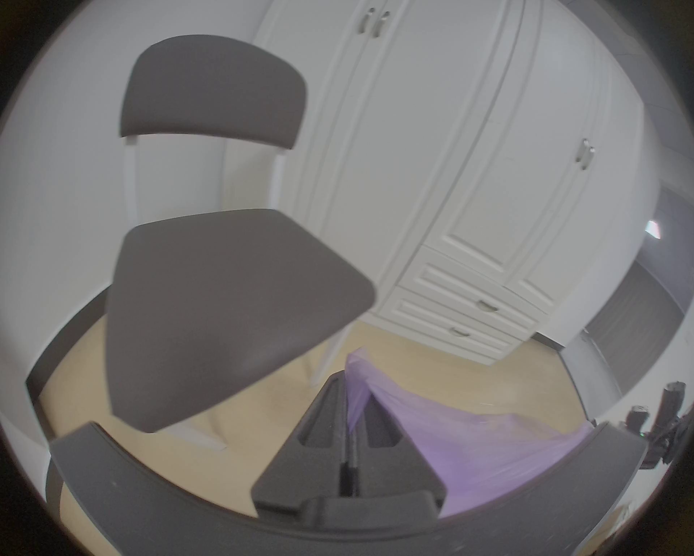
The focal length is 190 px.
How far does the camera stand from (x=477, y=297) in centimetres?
65.3

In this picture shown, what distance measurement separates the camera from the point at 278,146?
382 mm

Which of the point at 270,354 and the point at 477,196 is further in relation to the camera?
the point at 477,196

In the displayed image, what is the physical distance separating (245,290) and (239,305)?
2.6cm

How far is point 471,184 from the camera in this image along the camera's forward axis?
46.2cm

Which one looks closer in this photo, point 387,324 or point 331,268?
point 331,268

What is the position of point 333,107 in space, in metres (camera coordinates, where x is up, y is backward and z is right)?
(0.501, -0.427, -0.039)

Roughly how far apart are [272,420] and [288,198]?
0.709 meters

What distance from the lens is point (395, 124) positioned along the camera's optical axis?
16.72 inches

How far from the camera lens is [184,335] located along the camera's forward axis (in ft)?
0.476

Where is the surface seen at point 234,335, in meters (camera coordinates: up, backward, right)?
(-0.058, -0.172, -0.116)

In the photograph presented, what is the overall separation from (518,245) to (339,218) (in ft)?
2.133

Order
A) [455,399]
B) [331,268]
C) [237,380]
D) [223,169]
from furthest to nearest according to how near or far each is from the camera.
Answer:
1. [455,399]
2. [223,169]
3. [331,268]
4. [237,380]

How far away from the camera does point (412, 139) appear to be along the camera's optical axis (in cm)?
43.9

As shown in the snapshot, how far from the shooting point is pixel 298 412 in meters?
0.477

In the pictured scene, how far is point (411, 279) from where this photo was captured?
68.0cm

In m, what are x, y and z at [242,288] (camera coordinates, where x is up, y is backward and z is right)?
(-0.012, -0.222, -0.134)

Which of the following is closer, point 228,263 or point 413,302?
point 228,263

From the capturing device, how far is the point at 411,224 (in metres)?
0.576

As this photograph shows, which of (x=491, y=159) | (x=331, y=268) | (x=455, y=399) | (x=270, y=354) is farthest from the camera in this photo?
(x=455, y=399)

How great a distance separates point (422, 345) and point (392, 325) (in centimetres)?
20.2

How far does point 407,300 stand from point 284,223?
560mm

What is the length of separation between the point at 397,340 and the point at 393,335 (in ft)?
0.101
